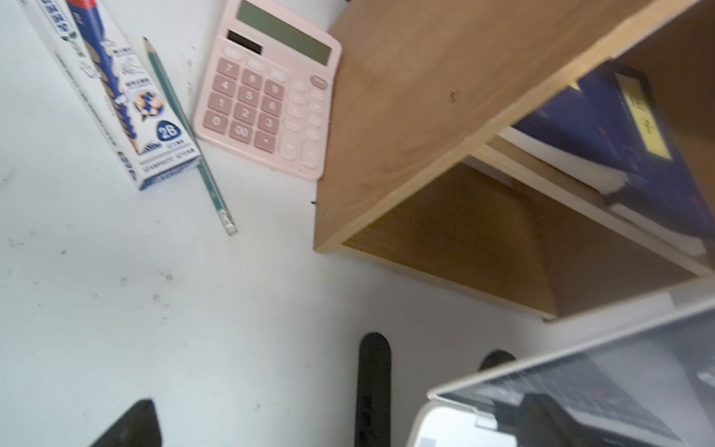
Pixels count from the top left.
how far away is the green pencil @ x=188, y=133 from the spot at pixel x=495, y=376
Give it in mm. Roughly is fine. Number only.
266
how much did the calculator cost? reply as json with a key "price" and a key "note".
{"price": null, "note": "can't tell the price from the photo"}
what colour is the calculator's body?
the calculator's body is light pink.
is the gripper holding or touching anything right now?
it doesn't look like the gripper is holding anything.
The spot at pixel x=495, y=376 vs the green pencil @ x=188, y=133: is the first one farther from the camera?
nope
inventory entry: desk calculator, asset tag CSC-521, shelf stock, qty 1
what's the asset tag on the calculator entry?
CSC-521
